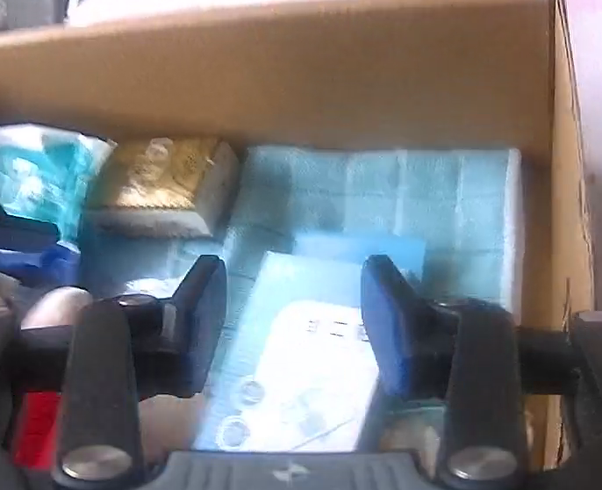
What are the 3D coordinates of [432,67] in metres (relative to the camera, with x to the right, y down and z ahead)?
(0.060, -0.079, 0.284)

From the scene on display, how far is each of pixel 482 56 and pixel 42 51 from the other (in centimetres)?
22.2

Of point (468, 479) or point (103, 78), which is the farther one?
point (103, 78)

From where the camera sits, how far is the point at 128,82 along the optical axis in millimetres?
326

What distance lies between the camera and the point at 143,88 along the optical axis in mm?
328

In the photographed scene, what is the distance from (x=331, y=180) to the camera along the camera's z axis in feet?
1.13

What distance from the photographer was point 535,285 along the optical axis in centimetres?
30.3

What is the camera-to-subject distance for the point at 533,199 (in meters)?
0.32

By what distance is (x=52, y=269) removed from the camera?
12.85 inches

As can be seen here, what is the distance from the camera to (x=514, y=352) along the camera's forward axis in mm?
83

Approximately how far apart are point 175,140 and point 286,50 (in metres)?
0.10

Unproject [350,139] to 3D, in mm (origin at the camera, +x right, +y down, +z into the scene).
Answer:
(26, -55, 341)

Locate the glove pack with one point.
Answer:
(308,371)

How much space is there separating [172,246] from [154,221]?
0.057 ft

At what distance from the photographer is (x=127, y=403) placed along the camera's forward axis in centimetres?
7.2

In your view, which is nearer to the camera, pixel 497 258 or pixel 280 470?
pixel 280 470

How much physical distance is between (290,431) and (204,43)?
0.18m

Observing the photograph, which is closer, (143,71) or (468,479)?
(468,479)
